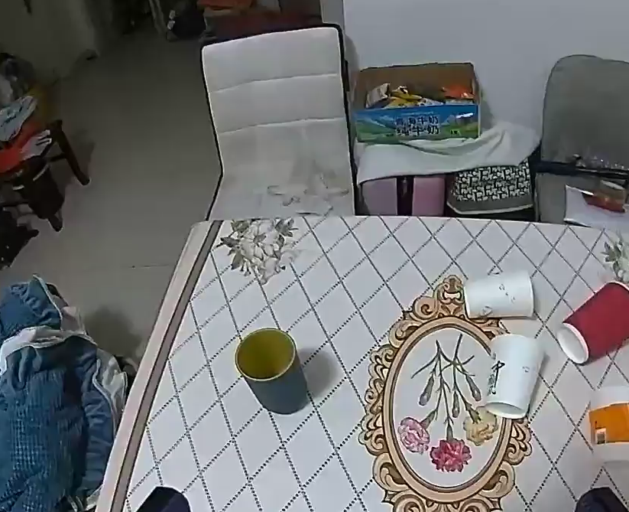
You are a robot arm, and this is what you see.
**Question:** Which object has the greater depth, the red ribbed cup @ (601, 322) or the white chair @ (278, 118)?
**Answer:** the white chair

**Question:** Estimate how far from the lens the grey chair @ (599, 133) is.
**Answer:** 1.21 m

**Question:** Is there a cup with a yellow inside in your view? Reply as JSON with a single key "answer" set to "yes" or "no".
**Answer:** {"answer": "yes"}

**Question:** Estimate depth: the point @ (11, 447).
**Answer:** 0.83 m

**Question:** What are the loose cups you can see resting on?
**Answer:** The table with the diamond-patterned cover

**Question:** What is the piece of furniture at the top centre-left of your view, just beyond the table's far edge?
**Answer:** It is a chair with a white padded back and dark edging.

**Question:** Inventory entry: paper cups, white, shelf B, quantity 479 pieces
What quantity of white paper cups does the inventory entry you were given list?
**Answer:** The entry lists 479 pieces.

